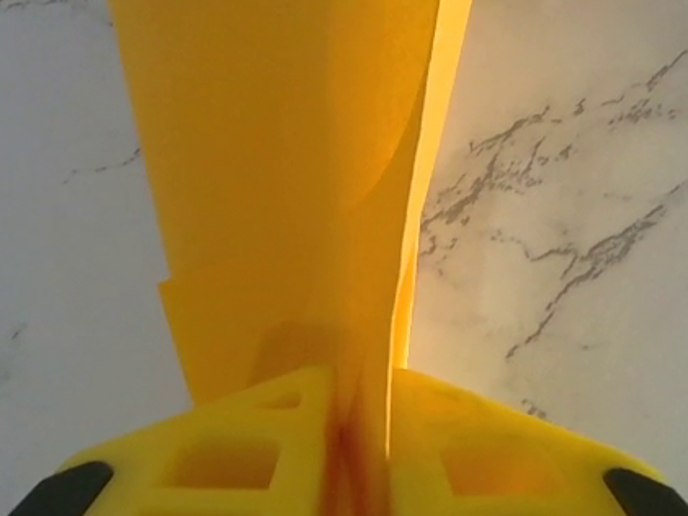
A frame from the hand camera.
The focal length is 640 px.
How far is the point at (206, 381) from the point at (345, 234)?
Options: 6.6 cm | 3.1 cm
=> 3.1 cm
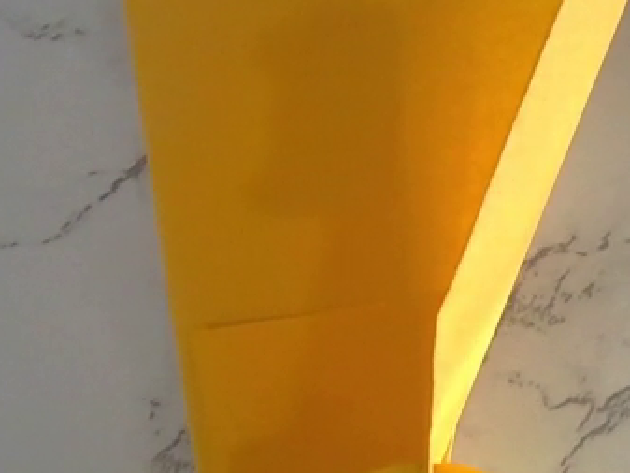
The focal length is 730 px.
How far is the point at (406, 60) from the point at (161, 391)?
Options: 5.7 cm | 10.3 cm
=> 5.7 cm
